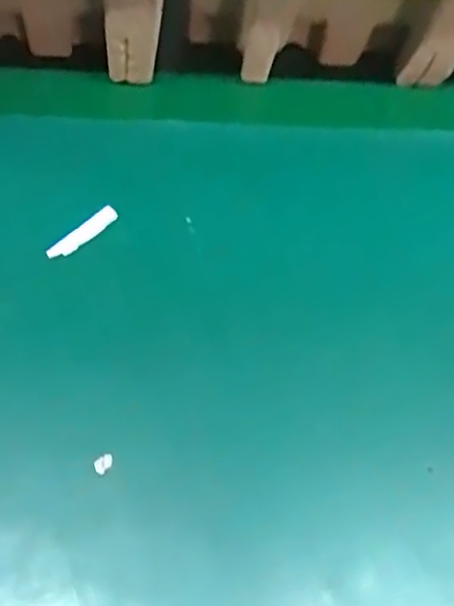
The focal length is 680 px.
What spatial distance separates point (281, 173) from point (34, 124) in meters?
0.178

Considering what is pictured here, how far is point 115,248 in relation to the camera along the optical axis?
17.60 inches

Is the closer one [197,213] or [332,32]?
[197,213]

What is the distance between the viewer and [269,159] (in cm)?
47.0

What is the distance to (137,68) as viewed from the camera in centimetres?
50.8

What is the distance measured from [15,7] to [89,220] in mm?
160

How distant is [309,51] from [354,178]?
0.130m

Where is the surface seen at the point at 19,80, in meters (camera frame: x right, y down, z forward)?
(-0.162, -0.173, 0.521)

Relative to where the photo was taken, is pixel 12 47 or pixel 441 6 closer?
pixel 441 6

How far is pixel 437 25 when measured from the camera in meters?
0.502

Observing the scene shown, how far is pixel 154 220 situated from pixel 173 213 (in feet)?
0.044

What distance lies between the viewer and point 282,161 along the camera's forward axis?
0.475m

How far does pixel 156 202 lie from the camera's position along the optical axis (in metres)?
0.458

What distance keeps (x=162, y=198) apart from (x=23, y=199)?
0.303ft

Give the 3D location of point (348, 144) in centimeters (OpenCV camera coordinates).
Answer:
(8.4, -11.1, 49.3)

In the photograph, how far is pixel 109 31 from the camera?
471 millimetres

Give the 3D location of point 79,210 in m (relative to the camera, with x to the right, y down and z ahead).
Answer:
(-0.099, -0.062, 0.448)

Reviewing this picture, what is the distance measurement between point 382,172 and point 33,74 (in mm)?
274

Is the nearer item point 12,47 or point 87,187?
point 87,187

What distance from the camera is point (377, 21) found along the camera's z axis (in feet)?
1.738

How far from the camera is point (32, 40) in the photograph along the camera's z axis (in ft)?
1.690
